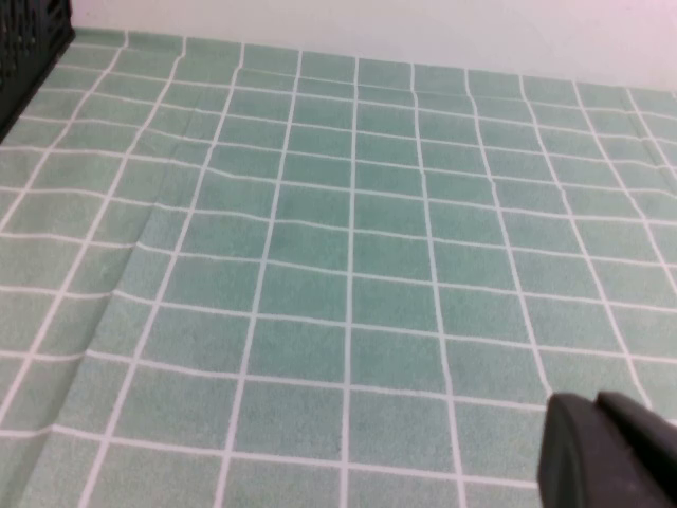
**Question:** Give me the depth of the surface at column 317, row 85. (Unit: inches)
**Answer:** 19.3 inches

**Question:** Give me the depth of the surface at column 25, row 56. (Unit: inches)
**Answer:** 16.9 inches

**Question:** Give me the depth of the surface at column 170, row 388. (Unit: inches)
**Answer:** 10.9 inches

